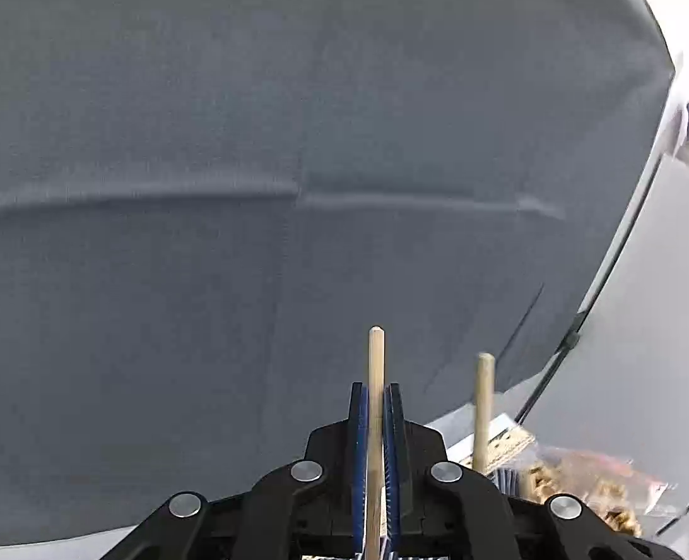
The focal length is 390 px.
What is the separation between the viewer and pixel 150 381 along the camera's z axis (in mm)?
208

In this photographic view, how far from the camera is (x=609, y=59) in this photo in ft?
0.94

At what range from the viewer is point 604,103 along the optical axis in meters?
0.32

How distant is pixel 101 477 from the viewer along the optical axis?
0.22 m

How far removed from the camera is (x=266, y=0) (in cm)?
13.7

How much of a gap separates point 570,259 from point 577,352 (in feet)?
1.14

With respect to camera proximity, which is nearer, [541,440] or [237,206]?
[237,206]

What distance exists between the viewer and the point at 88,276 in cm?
15.6

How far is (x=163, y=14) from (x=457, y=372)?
0.45 metres

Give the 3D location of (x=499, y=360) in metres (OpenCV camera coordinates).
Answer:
(0.216, 0.112, 0.505)

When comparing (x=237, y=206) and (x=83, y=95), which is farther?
(x=237, y=206)

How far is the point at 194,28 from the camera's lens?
0.422 feet

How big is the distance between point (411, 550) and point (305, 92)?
18.3cm

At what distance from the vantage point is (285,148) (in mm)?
183

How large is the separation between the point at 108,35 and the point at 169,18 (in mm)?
26

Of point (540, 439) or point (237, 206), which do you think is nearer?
point (237, 206)

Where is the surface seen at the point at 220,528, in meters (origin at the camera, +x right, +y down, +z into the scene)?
(-0.026, 0.049, 0.063)
